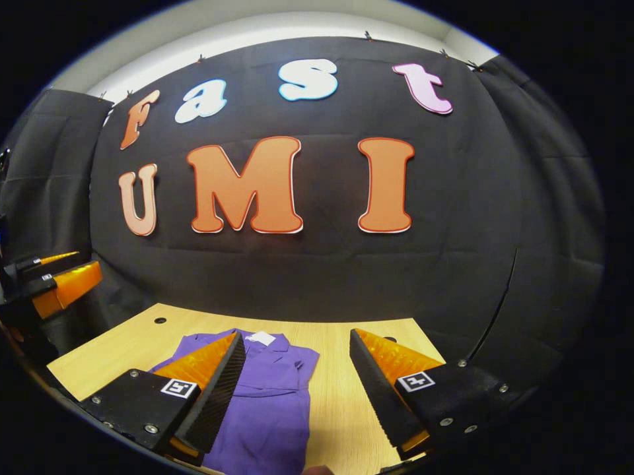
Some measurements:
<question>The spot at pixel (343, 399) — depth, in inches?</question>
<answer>13.2 in</answer>
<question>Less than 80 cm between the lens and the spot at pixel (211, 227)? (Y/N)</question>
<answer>Y</answer>
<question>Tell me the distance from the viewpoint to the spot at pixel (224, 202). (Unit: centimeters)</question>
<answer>55.9 cm</answer>
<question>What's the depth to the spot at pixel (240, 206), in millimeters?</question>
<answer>562 mm</answer>
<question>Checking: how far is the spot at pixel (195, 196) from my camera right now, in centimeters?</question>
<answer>56.6 cm</answer>
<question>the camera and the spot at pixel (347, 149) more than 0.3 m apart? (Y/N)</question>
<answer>Y</answer>
